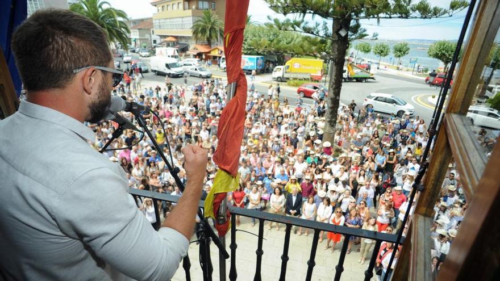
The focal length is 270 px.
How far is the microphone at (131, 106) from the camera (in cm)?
152.1
